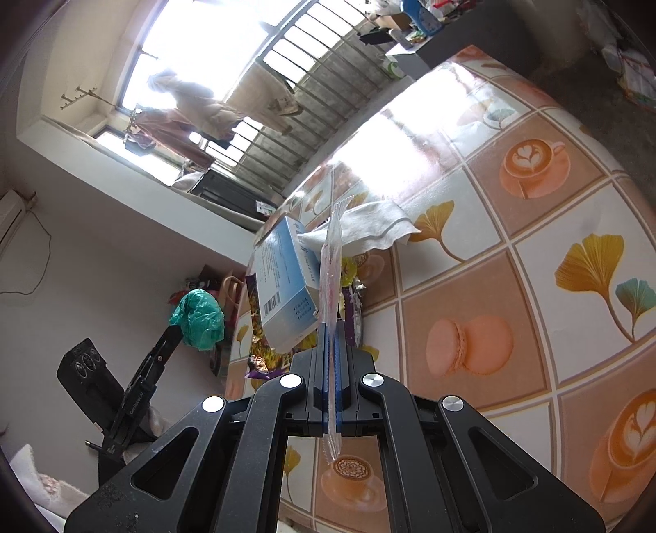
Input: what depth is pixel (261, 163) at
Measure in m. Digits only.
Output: 2.360
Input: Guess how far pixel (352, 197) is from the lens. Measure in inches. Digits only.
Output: 13.1
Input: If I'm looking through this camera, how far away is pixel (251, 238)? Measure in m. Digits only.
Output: 1.568
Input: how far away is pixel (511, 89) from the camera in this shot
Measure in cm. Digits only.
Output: 16.5
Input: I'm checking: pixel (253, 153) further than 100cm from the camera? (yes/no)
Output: Yes
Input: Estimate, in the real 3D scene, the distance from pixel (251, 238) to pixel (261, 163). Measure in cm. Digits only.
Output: 122.1
